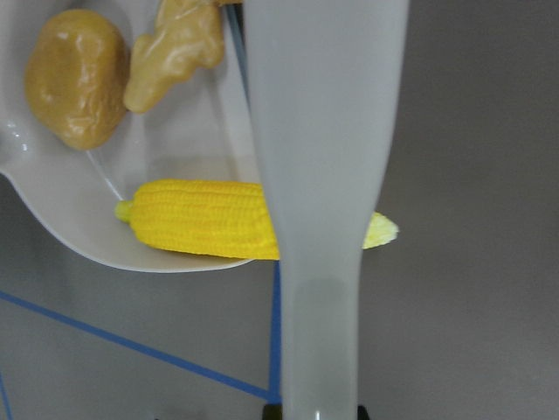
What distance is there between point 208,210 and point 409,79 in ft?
0.456

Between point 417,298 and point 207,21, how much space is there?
0.711 ft

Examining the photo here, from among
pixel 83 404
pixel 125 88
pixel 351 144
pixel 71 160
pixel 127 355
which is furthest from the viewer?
pixel 83 404

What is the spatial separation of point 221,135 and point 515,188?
0.609 feet

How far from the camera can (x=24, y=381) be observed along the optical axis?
51.1cm

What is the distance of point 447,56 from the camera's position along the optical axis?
0.215 metres

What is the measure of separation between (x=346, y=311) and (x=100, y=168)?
26.6 cm

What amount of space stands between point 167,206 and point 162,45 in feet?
0.326

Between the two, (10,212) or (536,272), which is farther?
(10,212)

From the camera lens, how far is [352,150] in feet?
0.438

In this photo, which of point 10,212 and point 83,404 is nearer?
point 10,212

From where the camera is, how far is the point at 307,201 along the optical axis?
0.134 m

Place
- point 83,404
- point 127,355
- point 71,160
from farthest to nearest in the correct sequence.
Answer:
point 83,404, point 127,355, point 71,160

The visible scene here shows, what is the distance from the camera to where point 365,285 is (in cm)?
27.6

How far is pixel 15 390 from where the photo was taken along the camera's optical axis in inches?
20.81

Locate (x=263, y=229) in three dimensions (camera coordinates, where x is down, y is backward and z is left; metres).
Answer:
(0.012, -0.231, 0.010)

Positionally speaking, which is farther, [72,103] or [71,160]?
[71,160]

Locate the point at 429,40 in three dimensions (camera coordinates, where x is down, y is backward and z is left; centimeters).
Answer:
(-9.0, -21.6, -8.0)

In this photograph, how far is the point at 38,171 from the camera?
0.965ft

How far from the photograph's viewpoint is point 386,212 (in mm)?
255

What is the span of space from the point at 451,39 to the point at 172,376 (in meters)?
0.362

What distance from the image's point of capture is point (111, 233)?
306mm

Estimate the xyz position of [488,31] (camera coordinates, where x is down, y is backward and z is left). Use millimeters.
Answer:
(-89, -204, -105)
